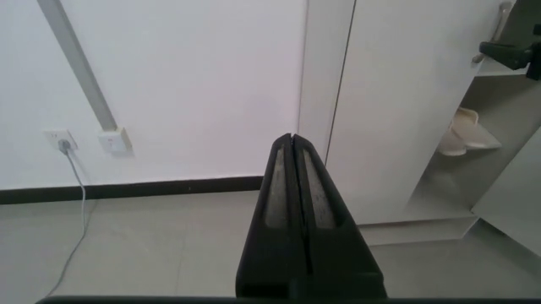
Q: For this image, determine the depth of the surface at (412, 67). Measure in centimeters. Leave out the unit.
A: 41.2
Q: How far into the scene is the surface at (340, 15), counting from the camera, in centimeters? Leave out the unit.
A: 36.9
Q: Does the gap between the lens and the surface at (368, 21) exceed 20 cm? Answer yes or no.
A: Yes
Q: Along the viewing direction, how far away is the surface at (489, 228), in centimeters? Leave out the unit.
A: 83.9
